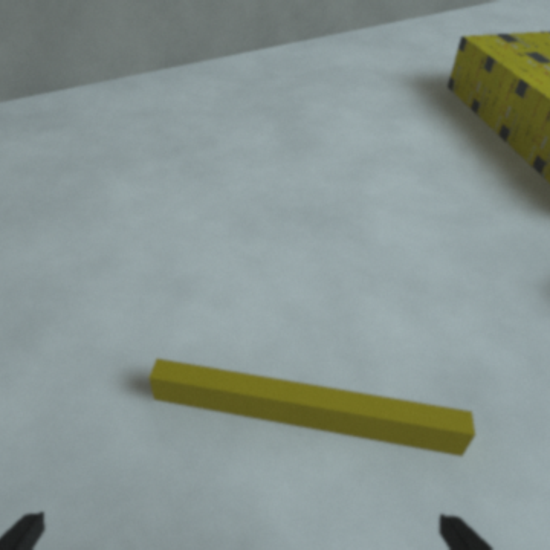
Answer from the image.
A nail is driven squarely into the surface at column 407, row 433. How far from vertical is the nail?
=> 90 degrees
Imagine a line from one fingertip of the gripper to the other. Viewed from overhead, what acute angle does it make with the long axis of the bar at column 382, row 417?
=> 12 degrees
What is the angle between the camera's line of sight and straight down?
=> 47 degrees
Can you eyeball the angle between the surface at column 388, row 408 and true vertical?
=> 90 degrees
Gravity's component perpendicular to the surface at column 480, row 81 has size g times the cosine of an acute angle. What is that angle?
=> 90 degrees
